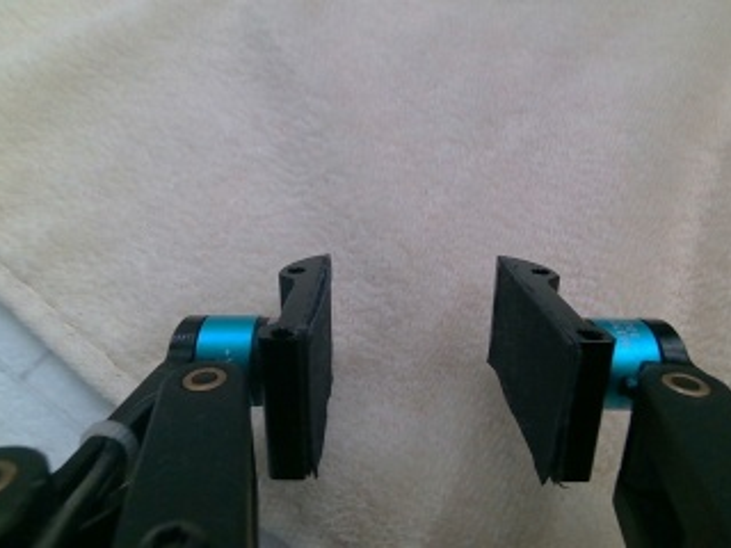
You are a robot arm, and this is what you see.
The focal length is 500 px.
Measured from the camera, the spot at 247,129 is 154 millimetres away.
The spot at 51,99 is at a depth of 155 millimetres.
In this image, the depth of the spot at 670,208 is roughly 151 millimetres.
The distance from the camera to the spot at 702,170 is 161 millimetres.
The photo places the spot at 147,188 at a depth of 139 millimetres.
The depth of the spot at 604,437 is 95 millimetres.
